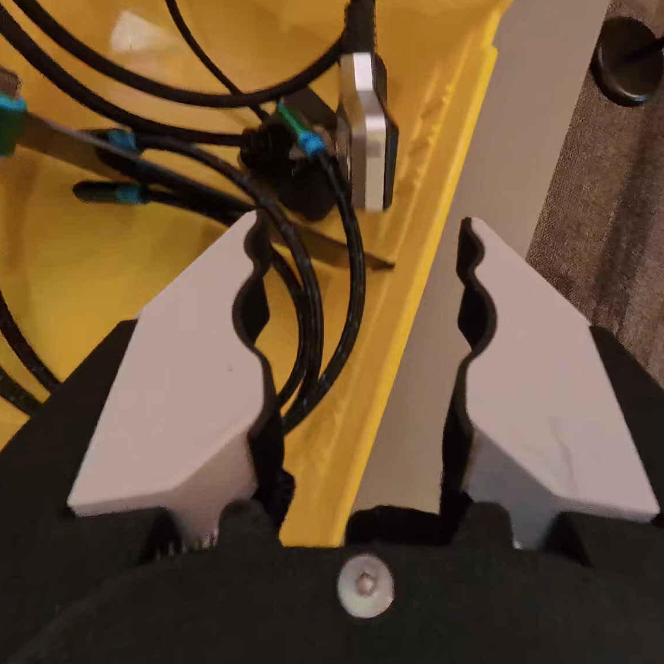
(1) Say whether the point at (336, 627) is located less than 10 cm from the camera that shot this.
Solution: yes
(2) camera to the yellow bin at (446, 203) distance pls
Solution: The distance from the camera to the yellow bin at (446, 203) comes out to 19.1 cm.
(3) Give the 3D distance separating the yellow bin at (446, 203) and the silver-grey connector at (371, 133).
Solution: Taking depth into account, the yellow bin at (446, 203) and the silver-grey connector at (371, 133) are 4.6 cm apart.
(4) What is the Euclidean distance between the point at (591, 595) and the point at (274, 489)?
Solution: Going straight from the point at (591, 595) to the point at (274, 489) covers 15.7 cm.
(5) How much further from the camera does the point at (648, 307) appear to be than the point at (274, 489)?
Solution: Taking the point at (274, 489) as the reference, the point at (648, 307) is farther away by 102.5 cm.
(6) Need the closer of the point at (623, 369) and the silver-grey connector at (371, 133) to the camera.
Solution: Depth-wise, of the point at (623, 369) and the silver-grey connector at (371, 133), the nearer is the point at (623, 369).
(7) Work out which of the point at (591, 595) and the point at (172, 229) is closer to the camera.
Solution: Out of the point at (591, 595) and the point at (172, 229), closest to the camera is the point at (591, 595).
(8) Depth of the point at (605, 296) from the viewer?
Solution: The camera sees the point at (605, 296) at a depth of 118.3 cm.
